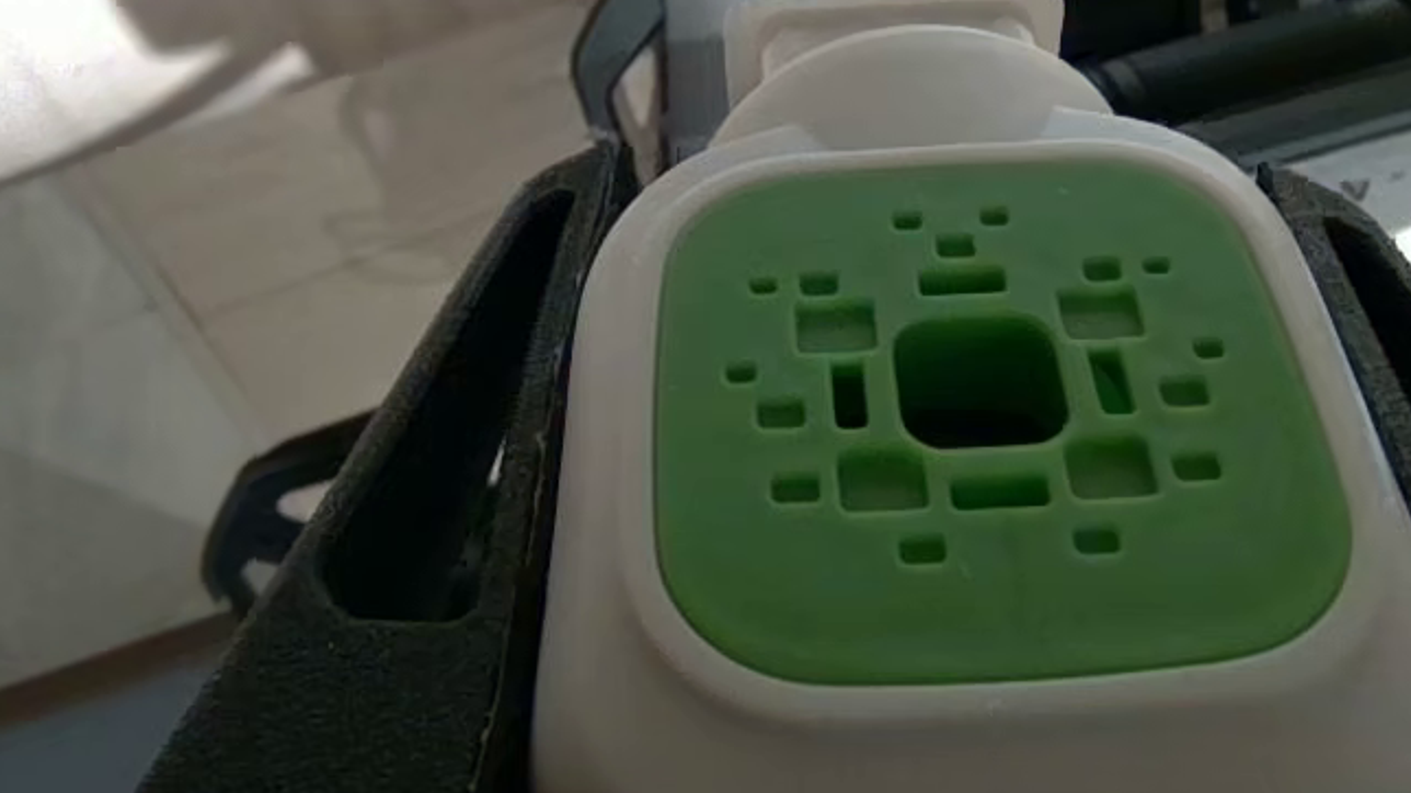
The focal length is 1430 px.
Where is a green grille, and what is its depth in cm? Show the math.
Pixel: (997, 483)
Edge pixels: (656, 435), (1315, 411)
Size in the image = √((1315 − 656)² + (435 − 411)²) = 659 px
True size ≈ 3.6 cm
Distance from the camera = focal length × true size / size in the image = 1430 × 3.6 / 659 = 7.8 cm
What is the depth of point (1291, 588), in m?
0.070
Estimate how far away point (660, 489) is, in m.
0.074
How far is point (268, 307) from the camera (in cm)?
112.1
